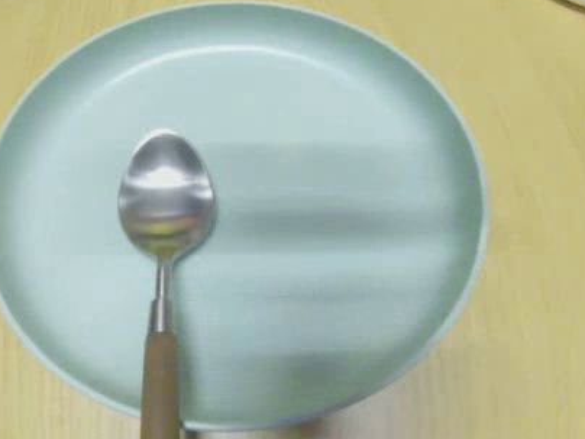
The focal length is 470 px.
Prompt: What's the spatial distance between the metal spoon seen at (x=165, y=206) and the pale green plate seen at (x=351, y=107)?
Response: 99 mm

Prompt: Let me know whether the metal spoon seen at (x=165, y=206) is farther from the camera than 88 mm.
Response: Yes

Prompt: distance from camera to the surface at (x=118, y=63)?
Response: 200 mm

Prompt: At what distance from the camera does the pale green plate seen at (x=351, y=107) appear?
Response: 208 mm

